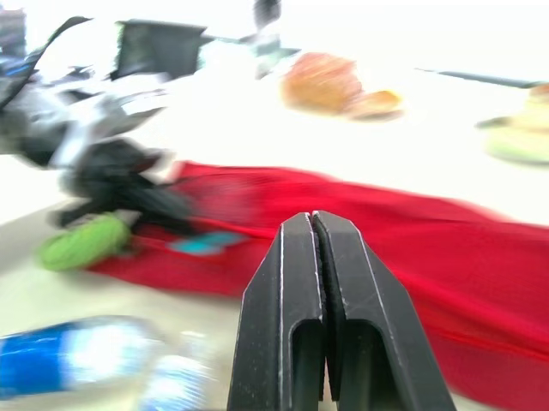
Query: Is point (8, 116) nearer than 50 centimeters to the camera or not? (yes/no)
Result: Yes
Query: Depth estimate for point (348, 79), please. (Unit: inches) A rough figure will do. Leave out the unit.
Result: 19
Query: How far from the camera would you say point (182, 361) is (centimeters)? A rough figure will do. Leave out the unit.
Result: 18
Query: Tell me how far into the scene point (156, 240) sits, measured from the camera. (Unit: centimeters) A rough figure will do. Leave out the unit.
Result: 25
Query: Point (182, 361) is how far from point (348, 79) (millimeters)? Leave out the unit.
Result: 434
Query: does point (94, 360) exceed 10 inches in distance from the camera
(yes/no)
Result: No
